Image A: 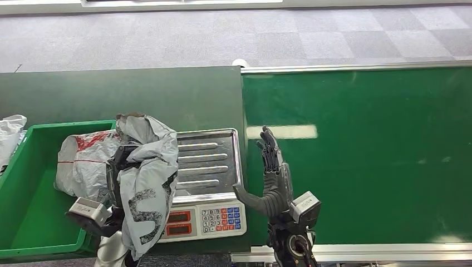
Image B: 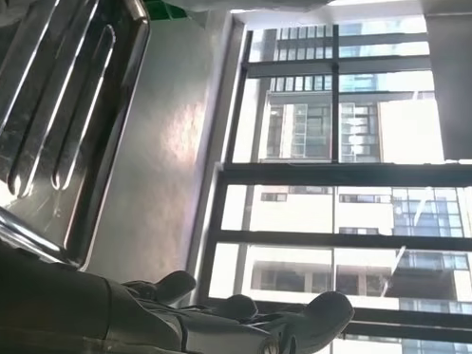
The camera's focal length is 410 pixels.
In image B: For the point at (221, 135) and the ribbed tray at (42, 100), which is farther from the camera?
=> the point at (221, 135)
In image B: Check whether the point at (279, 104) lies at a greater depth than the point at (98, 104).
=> yes
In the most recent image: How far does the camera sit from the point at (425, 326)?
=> 8.4 ft
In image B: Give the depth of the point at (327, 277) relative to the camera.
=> 9.4 ft
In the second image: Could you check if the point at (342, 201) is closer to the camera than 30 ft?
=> yes
